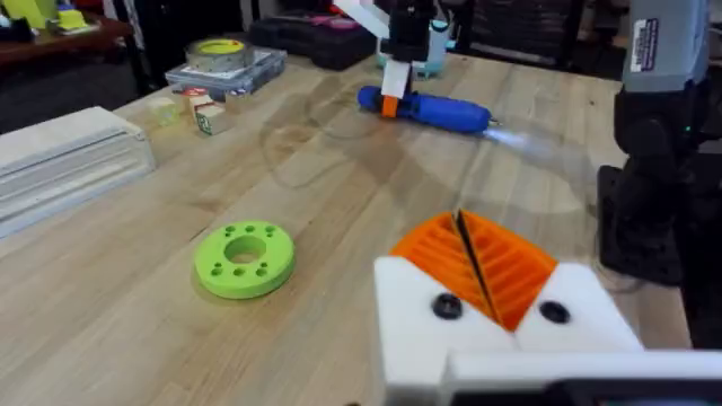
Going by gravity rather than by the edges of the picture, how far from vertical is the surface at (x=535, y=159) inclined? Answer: 90°
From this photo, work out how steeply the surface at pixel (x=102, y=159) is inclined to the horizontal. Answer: 78°
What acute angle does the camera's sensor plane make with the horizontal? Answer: 53°
